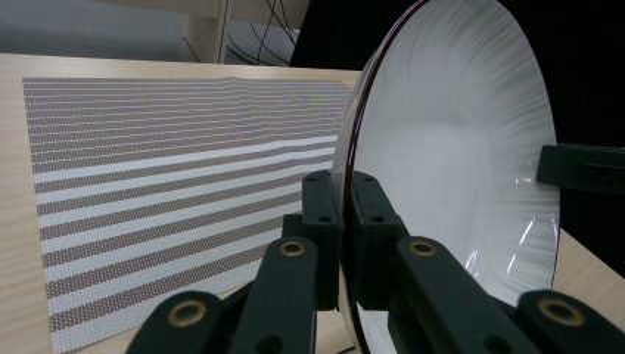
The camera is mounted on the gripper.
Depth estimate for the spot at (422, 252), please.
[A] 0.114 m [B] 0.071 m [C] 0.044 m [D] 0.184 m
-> B
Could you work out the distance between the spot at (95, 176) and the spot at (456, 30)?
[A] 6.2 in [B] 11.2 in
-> B
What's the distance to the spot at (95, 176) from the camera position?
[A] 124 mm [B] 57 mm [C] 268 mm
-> C
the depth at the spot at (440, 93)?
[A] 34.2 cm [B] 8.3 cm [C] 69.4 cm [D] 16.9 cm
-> D
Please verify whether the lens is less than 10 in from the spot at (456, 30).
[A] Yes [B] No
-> A
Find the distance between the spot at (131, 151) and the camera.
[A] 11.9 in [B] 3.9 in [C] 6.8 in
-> A
